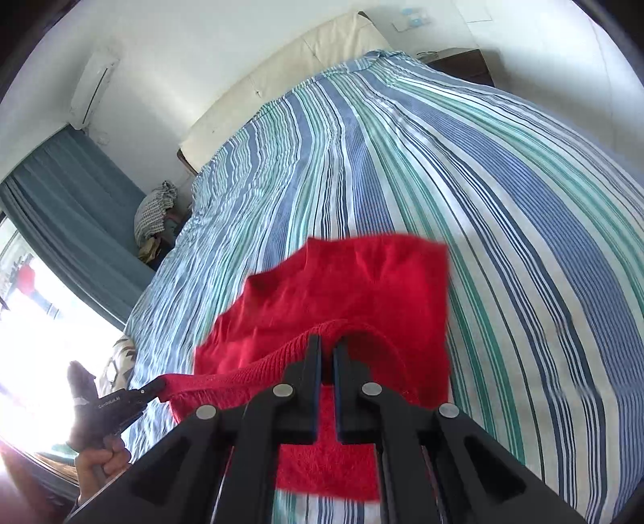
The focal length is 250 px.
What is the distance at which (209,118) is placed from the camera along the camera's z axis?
1324 millimetres

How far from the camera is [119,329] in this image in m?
1.487

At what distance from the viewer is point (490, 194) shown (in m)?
0.223

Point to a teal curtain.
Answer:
(73,218)

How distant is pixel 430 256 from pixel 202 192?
162.9 centimetres

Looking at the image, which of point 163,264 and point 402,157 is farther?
point 163,264

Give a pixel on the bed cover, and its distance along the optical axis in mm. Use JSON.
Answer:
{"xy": [443, 181], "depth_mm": 282}

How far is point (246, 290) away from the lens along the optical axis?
387mm

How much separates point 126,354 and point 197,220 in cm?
89.9

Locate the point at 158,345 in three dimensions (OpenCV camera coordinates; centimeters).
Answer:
(-47.6, 20.1, 57.4)

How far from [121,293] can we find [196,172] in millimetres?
1146

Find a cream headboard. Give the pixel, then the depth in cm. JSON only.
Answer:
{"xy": [290, 73], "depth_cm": 107.0}

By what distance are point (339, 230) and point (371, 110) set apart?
58.4 centimetres

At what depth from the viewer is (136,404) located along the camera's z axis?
0.240m

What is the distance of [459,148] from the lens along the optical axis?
296mm

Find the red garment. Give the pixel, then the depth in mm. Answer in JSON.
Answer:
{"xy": [354, 290], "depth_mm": 270}

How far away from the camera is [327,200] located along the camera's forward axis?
43.5 cm

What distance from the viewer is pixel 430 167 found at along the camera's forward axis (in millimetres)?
313

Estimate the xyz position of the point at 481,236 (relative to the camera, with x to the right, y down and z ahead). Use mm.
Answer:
(158, -38, 211)

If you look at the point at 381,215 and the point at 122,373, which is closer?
the point at 381,215

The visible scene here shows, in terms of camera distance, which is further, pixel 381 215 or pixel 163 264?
pixel 163 264
